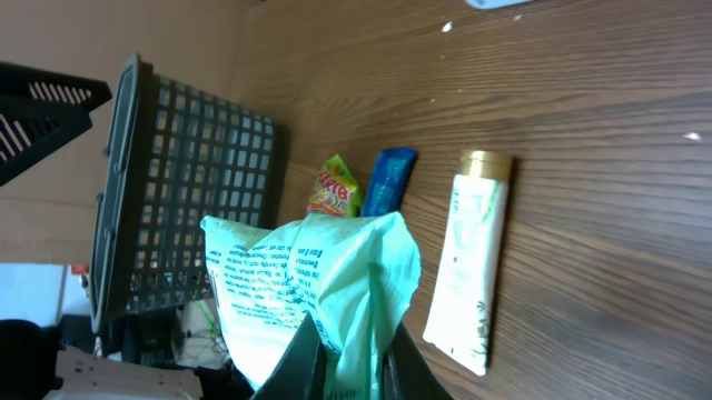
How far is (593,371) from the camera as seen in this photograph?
0.282 metres

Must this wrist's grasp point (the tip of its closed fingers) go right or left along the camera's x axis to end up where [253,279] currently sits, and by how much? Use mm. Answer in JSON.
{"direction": "left", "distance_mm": 29}

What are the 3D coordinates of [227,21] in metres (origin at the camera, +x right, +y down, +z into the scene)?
(-0.346, -0.489, 0.991)

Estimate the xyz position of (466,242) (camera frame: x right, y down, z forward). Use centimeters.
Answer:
(10.8, 4.2, 34.2)

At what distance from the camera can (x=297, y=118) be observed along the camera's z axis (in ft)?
2.297

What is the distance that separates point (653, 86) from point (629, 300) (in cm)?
16.4

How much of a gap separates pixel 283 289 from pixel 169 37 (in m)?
1.022

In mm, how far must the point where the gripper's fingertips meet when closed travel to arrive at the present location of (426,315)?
343

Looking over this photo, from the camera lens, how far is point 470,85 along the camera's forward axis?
0.401 m

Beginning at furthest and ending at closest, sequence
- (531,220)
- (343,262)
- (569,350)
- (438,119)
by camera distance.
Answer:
(438,119) > (531,220) > (569,350) > (343,262)

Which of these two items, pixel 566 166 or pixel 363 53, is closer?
pixel 566 166

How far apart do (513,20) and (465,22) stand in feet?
0.201

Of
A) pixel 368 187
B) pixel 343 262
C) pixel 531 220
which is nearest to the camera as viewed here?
pixel 343 262

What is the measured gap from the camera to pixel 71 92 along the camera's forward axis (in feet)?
1.016

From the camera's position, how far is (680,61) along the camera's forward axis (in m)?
0.262

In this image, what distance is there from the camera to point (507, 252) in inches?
13.64

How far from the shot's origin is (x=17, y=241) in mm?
751

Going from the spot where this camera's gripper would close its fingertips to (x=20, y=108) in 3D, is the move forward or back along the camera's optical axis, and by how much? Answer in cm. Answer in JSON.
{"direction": "forward", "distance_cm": 12.0}

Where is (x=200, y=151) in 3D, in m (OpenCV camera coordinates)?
(-0.248, -0.076, 0.587)

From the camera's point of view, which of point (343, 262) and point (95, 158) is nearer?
point (343, 262)

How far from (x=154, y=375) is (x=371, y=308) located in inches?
20.28

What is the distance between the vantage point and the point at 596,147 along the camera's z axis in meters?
0.298

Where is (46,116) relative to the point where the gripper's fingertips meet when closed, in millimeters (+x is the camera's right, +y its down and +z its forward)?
(-190, -86, 126)

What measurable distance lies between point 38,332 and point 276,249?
44.2cm

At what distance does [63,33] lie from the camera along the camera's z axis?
777mm

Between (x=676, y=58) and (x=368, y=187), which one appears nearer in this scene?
(x=676, y=58)

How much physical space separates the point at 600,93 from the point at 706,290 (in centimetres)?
16.4
